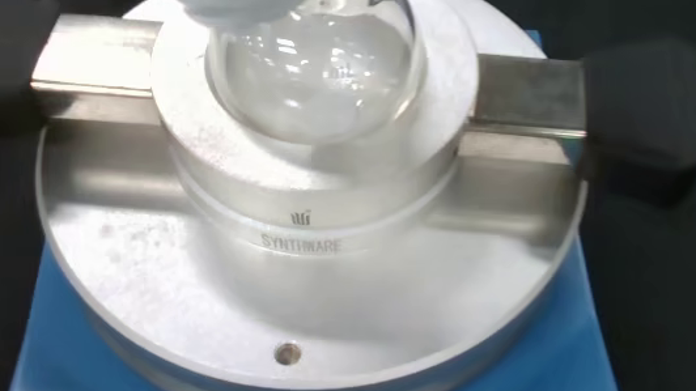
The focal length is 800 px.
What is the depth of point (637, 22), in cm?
38.2
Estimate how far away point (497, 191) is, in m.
0.21
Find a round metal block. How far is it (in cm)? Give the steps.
Position in the image: (261, 335)
Endpoints: (58, 261), (532, 303)
Size in the image = sqrt((532 - 58)^2 + (303 - 261)^2) = 476 px
Actual size ≈ 11.4 cm
Depth = focal length * actual size / size in the image = 800 * 11.4 / 476 = 19.2 cm
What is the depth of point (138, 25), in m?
0.20
